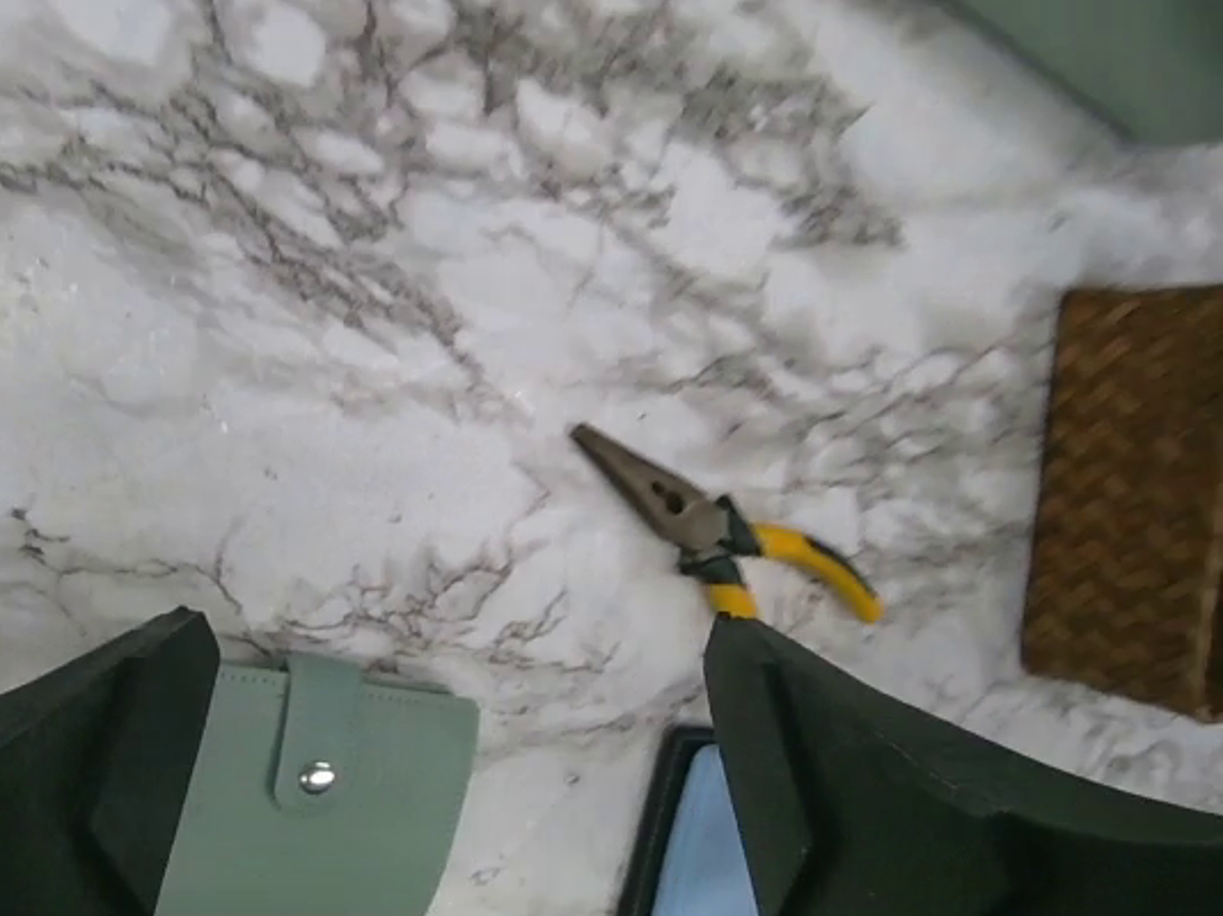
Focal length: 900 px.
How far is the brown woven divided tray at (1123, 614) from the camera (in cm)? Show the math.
Actual size ≈ 17.8 cm
Opposite edges: (1122, 294), (1122, 692)
Apparent size = 692 − 294 = 398 px
Distance = focal length × actual size / apparent size = 900 × 17.8 / 398 = 40.3 cm
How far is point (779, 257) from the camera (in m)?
0.34
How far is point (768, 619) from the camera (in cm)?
36.0
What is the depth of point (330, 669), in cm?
26.1
